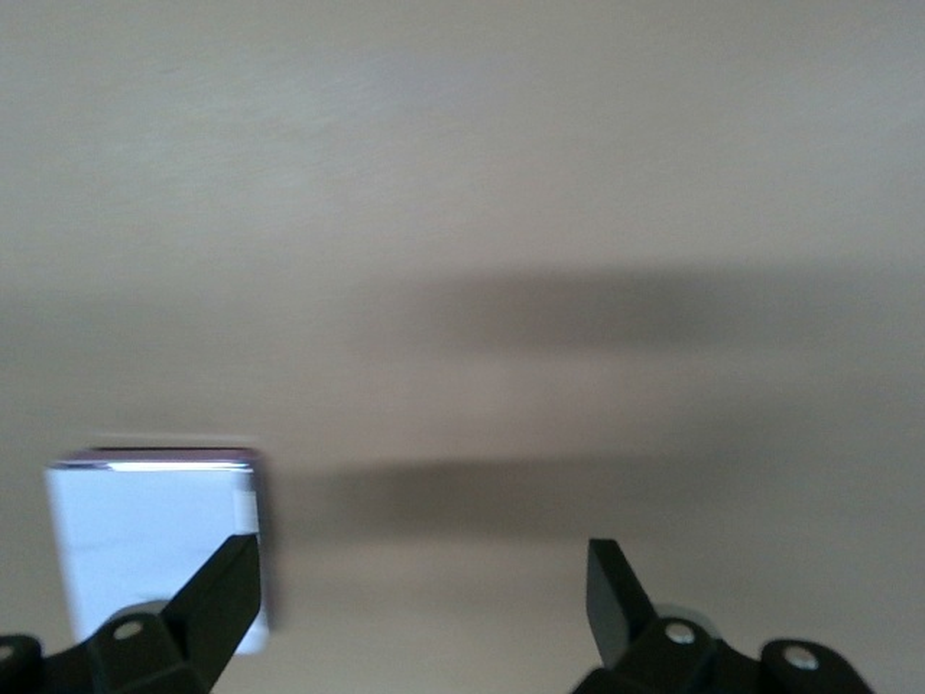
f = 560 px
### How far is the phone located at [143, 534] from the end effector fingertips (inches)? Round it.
5

